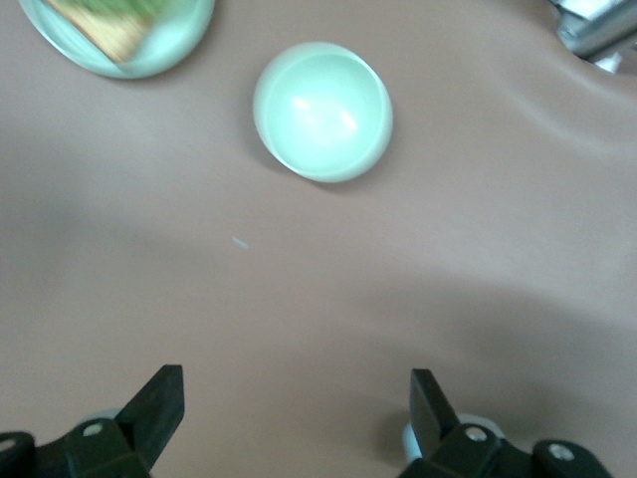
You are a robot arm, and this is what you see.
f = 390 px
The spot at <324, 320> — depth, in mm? Looks like 470 mm.
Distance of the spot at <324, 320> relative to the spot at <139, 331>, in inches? It comes to 8.8 in.
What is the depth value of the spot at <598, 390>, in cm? Its depth is about 49.4 cm.
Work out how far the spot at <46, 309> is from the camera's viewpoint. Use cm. 45.2 cm from the camera.
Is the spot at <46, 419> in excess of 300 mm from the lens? yes
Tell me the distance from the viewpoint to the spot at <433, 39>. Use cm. The camera is 45.2 cm from the spot at <433, 39>.
